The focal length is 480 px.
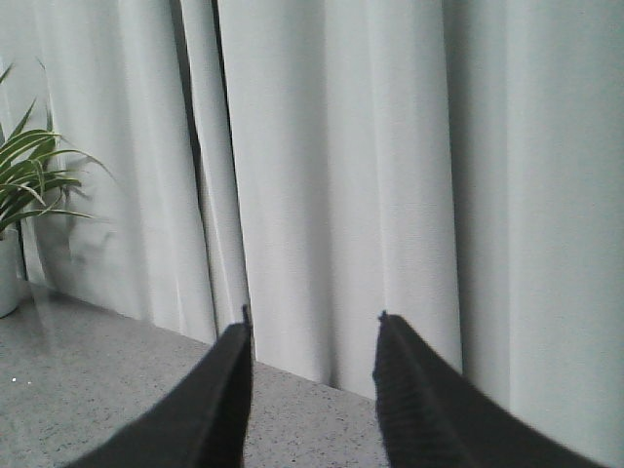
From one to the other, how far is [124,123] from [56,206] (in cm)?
21.3

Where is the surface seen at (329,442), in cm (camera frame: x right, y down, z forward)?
(1.2, 20.1, 44.3)

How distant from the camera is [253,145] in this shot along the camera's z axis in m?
0.516

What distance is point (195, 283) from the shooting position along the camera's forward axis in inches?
25.09

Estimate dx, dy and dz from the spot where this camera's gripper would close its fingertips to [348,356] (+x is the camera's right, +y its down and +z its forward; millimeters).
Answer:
(37, 120, 430)

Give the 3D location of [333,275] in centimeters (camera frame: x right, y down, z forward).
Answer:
(2.1, 5.9, 54.1)

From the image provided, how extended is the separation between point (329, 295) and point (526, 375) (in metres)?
0.221

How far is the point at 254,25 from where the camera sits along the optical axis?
0.485m

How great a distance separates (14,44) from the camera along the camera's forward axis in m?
0.805

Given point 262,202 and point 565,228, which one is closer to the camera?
point 565,228

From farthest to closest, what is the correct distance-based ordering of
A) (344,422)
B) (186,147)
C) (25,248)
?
(25,248)
(186,147)
(344,422)

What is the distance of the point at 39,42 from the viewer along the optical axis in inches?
29.52

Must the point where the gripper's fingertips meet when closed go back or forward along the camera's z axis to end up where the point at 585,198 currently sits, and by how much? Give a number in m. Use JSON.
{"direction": "forward", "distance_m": 0.223}

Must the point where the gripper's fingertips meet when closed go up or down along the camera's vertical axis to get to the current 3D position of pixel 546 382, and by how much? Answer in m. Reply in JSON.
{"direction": "down", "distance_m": 0.094}

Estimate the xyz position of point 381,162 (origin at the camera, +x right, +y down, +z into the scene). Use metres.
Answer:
(0.057, -0.053, 0.415)

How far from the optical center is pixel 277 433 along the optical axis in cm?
46.0

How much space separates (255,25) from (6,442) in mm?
482

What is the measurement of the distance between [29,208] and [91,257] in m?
0.123

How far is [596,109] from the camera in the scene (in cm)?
32.8

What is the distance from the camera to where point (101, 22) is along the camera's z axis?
2.145 ft

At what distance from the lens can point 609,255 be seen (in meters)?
0.346

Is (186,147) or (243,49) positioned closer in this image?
(243,49)

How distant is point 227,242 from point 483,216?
29.8 cm

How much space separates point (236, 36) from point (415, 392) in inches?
19.00

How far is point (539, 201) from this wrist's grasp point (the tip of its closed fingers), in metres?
0.289

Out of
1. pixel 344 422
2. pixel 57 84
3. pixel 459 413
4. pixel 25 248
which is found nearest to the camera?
pixel 459 413

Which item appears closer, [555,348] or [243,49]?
[555,348]
